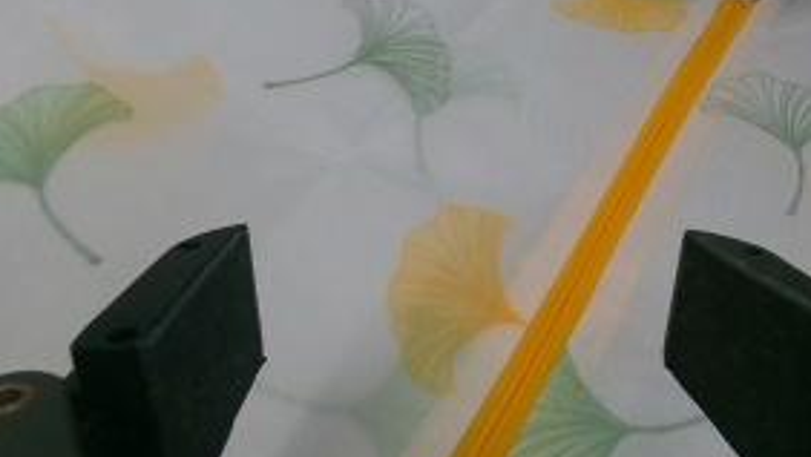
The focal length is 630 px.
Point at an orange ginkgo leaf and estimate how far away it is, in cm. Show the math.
Pixel: (450, 303)
Edges: (389, 306), (504, 293)
Span in pixels = √((504 - 389)² + (306 - 293)²) = 116 px
Real span ≈ 3.0 cm
Distance = focal length · real span / span in pixels = 630 · 3.0 / 116 = 16.3 cm
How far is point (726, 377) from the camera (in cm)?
9.0
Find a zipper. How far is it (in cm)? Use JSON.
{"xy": [539, 349], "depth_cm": 15.8}
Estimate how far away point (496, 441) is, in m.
0.14
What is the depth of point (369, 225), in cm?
17.0
